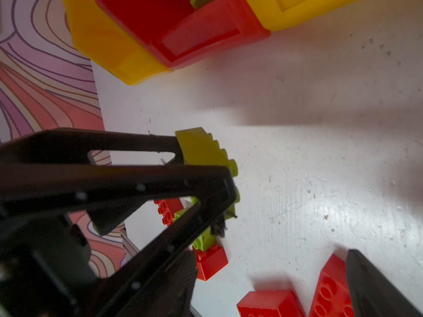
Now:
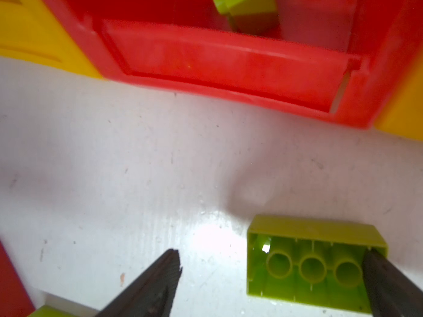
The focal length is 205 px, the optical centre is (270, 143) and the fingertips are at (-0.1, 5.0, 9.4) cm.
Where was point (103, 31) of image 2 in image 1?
[157, 43]
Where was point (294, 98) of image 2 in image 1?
[224, 33]
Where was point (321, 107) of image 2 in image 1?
[235, 31]
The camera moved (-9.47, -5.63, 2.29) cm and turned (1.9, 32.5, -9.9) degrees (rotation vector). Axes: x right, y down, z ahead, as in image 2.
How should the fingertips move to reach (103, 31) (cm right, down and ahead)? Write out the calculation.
Match in image 1: (157, 43)
Lens distortion: small
Without the rotation = (157, 43) rotated by (-1.9, -32.5, 9.9) degrees = (-50, -63)
Shift in x = -50 - 103 = -153 px
Pixels from centre = -50 - 270 = -320 px
Depth = (focal length * move right - pixels from centre * move ahead) / shift = (205 * (-9.47) - (-320) * 2.29) / (-153) = (-1941.35 - (-732.8)) / (-153) = -1208.55 / (-153) = 7.9 cm
Right of the camera: about -6.4 cm
Down from the camera: about -4.1 cm
Offset = (right, down, depth) - fingertips = (-6.4, -4.1, 7.9) - (-0.1, 5.0, 9.4) = (-6.3, -9.1, -1.5) cm
Between the fingers? no
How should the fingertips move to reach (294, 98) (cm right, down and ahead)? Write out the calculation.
Match in image 1: (224, 33)
Lens distortion: small
Without the rotation = (224, 33) rotated by (-1.9, -32.5, 9.9) degrees = (99, -13)
Shift in x = 99 - 294 = -195 px
Pixels from centre = 99 - 270 = -171 px
Depth = (focal length * move right - pixels from centre * move ahead) / shift = (205 * (-9.47) - (-171) * 2.29) / (-195) = (-1941.35 - (-391.59)) / (-195) = -1549.76 / (-195) = 7.9 cm
Right of the camera: about 1.0 cm
Down from the camera: about -1.6 cm
Offset = (right, down, depth) - fingertips = (1.0, -1.6, 7.9) - (-0.1, 5.0, 9.4) = (1.1, -6.6, -1.5) cm
Between the fingers? no
